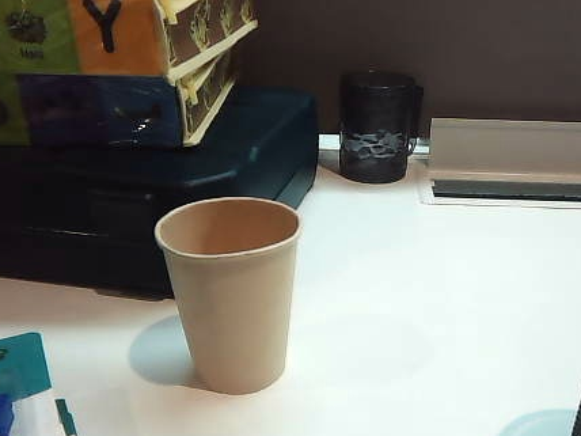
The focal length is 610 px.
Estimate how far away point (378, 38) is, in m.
0.657
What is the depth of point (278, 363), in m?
0.356
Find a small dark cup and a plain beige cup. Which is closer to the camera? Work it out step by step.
Small dark cup: at (382, 101), depth ≈ 61.3 cm
Plain beige cup: at (243, 329), depth ≈ 32.3 cm
Compare the depths: 32.3 < 61.3
Answer: plain beige cup
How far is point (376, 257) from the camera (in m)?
0.503
